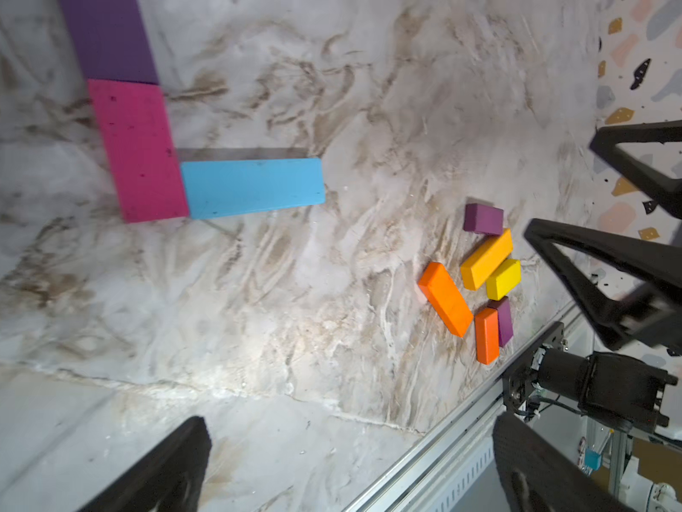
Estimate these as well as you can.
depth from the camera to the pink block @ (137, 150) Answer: Around 14.6 cm.
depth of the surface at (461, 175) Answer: Around 31.3 cm.
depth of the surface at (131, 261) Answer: Around 15.9 cm.
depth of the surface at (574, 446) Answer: Around 64.3 cm.
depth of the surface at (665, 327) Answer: Around 12.5 cm.
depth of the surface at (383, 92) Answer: Around 24.5 cm.
